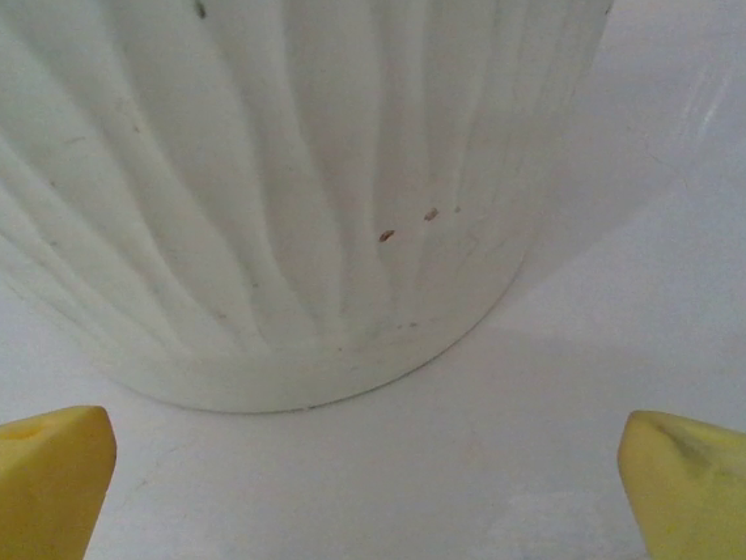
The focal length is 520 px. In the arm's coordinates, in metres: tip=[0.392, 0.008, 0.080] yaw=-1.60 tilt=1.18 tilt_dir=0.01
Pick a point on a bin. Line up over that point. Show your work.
Bin: pixel (284, 160)
Spot straight below the gripper: (387, 523)
Offset right in the image ≈ -0.011 m
Offset up in the image ≈ 0.033 m
Image right, in the arm's axes = (cos(yaw), sin(yaw)) = (cos(-1.60), sin(-1.60)) = (-0.029, -1.000)
Image up, in the arm's axes = (-sin(yaw), cos(yaw)) = (1.000, -0.029)
Move = offset right × image right + offset up × image up = -0.011 × (-0.029, -1.000) + 0.033 × (1.000, -0.029) = (0.033, 0.010) m
Target = tip + move = (0.392, 0.008) + (0.033, 0.010) = (0.425, 0.018) m
Distance to move = √(0.033² + 0.010²) = 0.034 m
Lined up before the move (within 0.02 m)? 0.034 ≥ 0.02, so no
